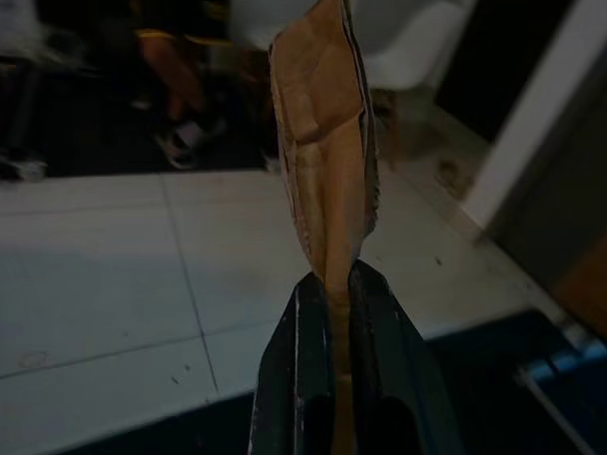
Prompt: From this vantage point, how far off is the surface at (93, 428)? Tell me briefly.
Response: It's 81.9 cm away.

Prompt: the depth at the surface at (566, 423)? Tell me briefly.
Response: Its depth is about 102.4 cm.

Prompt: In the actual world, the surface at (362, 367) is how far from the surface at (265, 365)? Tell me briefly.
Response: Looks like 1.8 cm.

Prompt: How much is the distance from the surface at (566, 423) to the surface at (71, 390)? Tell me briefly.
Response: I'd say 116.2 cm.

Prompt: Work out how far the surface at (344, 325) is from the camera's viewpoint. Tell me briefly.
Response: 9.1 cm, roughly.

